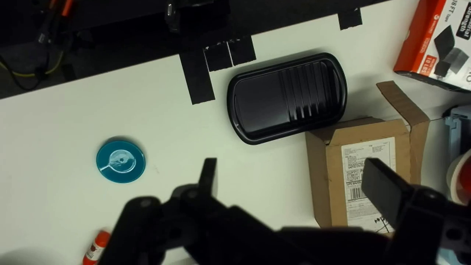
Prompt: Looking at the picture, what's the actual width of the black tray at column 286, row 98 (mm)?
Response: 154

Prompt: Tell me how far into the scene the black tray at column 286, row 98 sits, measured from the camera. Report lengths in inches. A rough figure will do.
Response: 23

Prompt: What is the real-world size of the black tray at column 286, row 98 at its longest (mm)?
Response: 259

